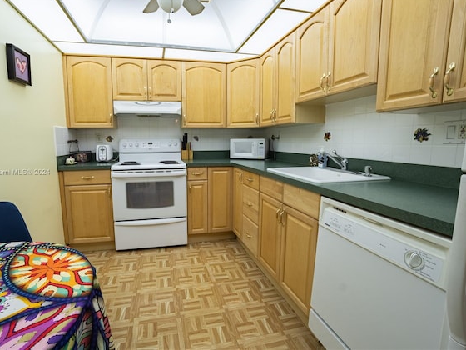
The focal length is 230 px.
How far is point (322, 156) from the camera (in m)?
2.02
